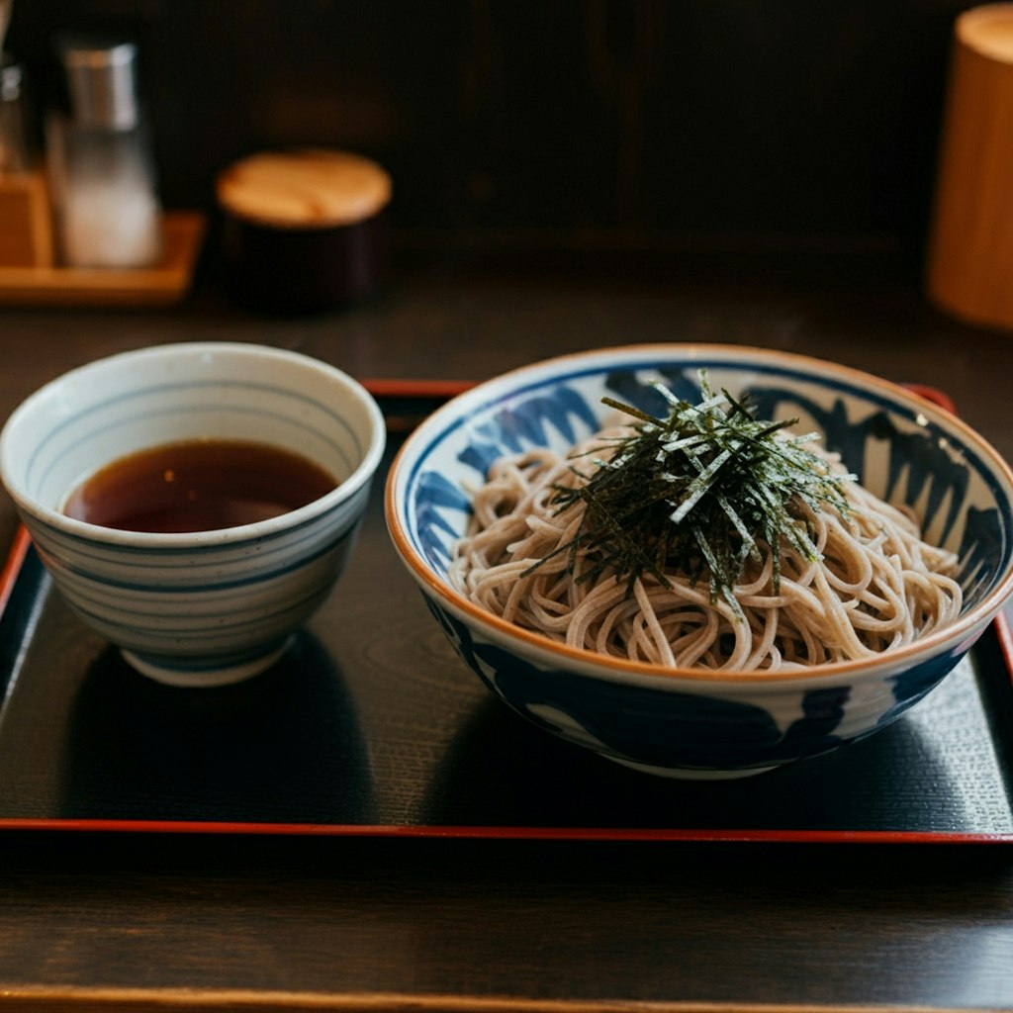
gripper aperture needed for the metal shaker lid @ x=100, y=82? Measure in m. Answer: Approximately 0.030 meters.
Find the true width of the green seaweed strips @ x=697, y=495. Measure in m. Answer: Approximately 0.076 meters.
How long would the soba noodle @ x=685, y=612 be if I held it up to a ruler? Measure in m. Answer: Approximately 0.166 meters.
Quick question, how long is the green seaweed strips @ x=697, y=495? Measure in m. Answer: Approximately 0.109 meters.
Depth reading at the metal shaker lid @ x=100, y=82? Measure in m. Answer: Approximately 0.922 meters.
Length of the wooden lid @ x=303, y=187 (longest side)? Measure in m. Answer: Approximately 0.076 meters.
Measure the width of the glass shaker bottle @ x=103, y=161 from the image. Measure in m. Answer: Approximately 0.044 meters.
